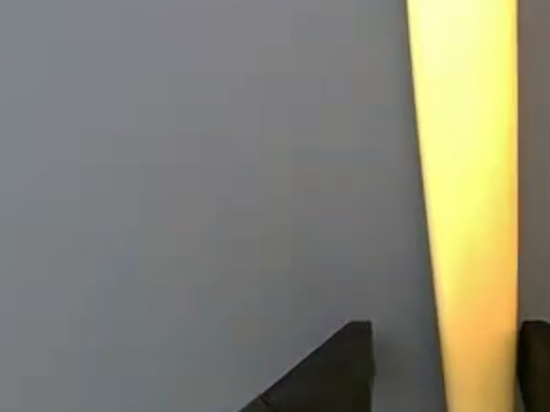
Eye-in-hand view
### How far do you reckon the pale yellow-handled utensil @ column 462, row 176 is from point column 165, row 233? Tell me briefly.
That's roughly 5.1 centimeters.

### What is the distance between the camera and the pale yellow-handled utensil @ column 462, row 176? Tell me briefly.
Roughly 9.3 centimeters.

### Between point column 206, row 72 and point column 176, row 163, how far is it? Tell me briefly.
The distance is about 1.7 centimeters.

